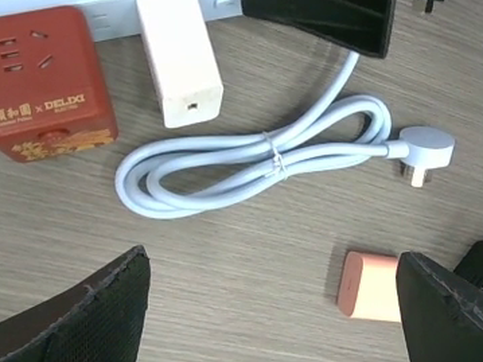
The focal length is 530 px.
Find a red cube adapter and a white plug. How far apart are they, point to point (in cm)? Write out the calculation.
Red cube adapter: at (32, 63), depth ≈ 23.9 cm
White plug: at (175, 38), depth ≈ 26.1 cm
Difference across the image ≈ 6.3 cm
Depth difference = 26.1 - 23.9 = 2.2 cm
Distance = √(difference across the image² + depth difference²) = √(6.3² + 2.2²) = 6.7 cm
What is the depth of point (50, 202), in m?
0.304
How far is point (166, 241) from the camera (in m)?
0.326
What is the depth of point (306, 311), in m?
0.360
